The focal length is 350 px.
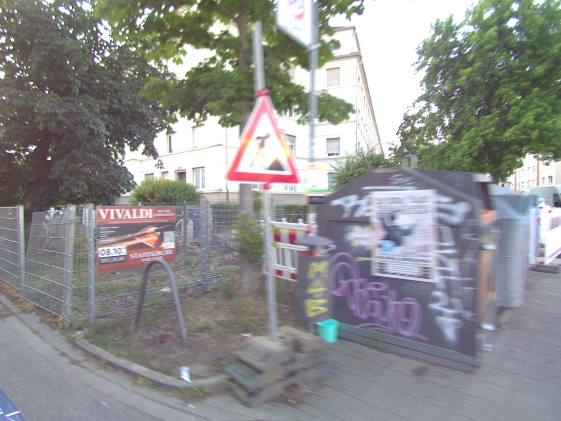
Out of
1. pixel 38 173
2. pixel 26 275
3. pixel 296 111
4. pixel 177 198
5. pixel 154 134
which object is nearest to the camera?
pixel 296 111

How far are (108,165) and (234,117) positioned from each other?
7.26 meters

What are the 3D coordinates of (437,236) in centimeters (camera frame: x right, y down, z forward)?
(140, 22, 320)

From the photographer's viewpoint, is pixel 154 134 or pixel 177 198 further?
pixel 177 198

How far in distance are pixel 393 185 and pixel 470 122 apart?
15.7 m

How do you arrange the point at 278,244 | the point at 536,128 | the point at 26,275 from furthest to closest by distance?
the point at 536,128, the point at 26,275, the point at 278,244

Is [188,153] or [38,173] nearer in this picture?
[38,173]

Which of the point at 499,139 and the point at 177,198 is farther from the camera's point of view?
the point at 177,198

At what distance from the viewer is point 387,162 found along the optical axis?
3.55m

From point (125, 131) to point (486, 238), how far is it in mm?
9331

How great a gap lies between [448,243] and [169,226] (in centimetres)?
377

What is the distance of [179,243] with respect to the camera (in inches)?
213

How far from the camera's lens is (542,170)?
69.0 m

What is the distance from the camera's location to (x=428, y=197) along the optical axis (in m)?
3.22

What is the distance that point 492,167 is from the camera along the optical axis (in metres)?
16.7

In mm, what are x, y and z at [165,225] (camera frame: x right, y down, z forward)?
(-1742, 221, 5194)

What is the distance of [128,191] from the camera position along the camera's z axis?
30.0 feet

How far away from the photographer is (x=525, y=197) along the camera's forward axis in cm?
403

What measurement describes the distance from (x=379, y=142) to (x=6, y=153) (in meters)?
68.4

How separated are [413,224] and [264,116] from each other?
65.9 inches

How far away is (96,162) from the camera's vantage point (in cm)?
822

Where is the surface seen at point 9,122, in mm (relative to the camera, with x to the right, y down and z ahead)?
(-7173, -2246, 8871)

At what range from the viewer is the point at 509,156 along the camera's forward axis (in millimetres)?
14956
